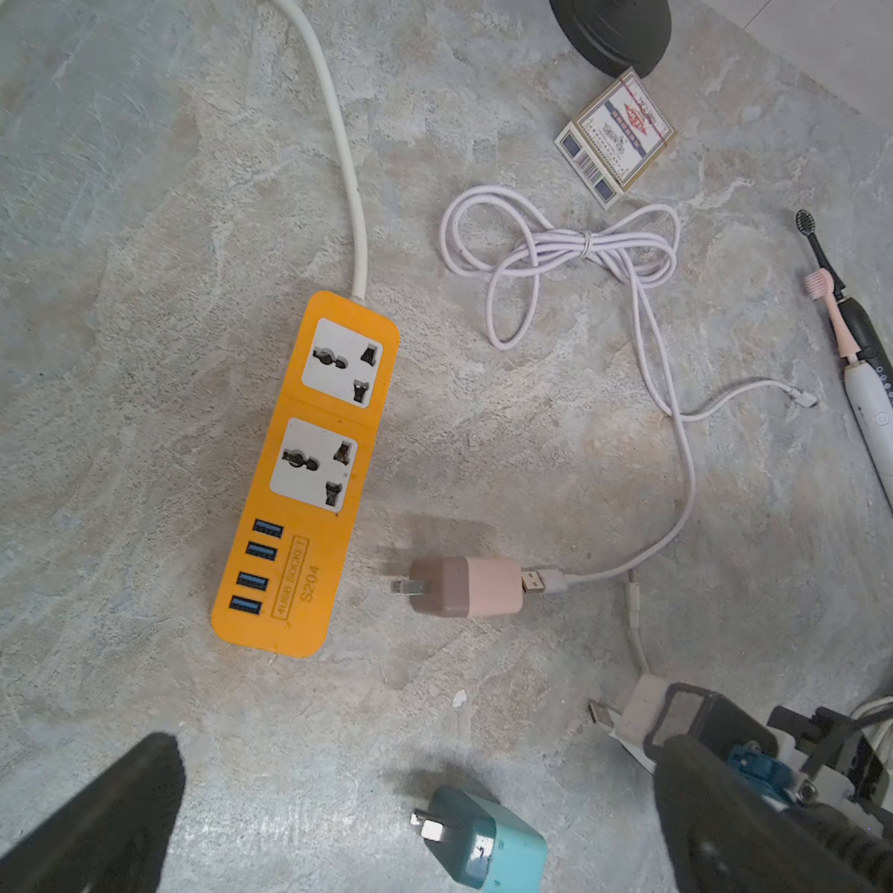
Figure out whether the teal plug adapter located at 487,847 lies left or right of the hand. right
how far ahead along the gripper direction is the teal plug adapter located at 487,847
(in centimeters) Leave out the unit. 6.1
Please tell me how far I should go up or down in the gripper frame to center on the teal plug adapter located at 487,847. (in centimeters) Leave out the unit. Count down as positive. 14.6
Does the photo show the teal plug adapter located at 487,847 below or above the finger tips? below
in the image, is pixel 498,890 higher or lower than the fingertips lower
